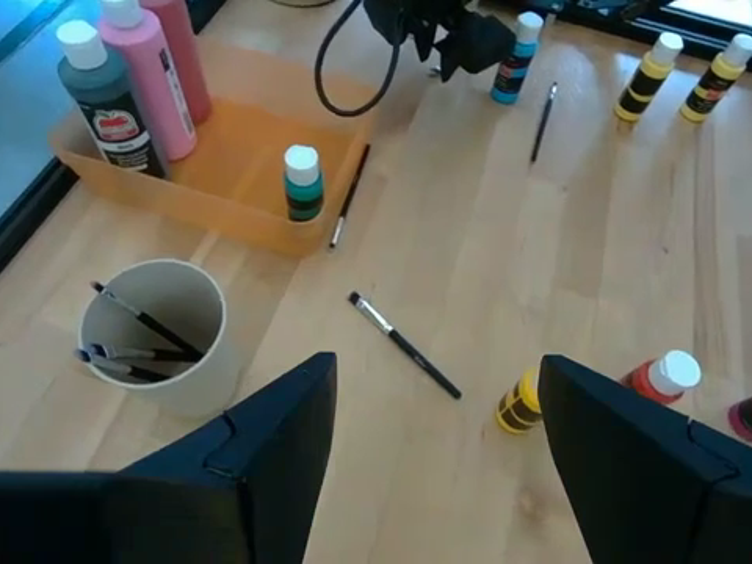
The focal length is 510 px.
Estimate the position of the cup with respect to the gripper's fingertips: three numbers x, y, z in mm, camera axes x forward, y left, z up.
(229, 162, 19)
